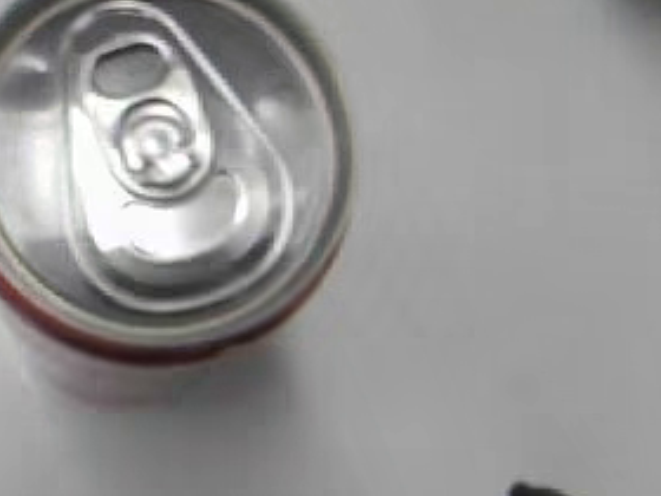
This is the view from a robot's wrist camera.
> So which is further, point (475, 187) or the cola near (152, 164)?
point (475, 187)
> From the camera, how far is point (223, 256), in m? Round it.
approx. 0.17 m
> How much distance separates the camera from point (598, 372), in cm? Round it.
approx. 34 cm
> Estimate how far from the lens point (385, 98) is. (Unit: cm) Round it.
approx. 35 cm
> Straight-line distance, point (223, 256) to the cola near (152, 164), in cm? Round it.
approx. 2 cm
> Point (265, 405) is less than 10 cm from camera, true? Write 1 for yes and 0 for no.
0
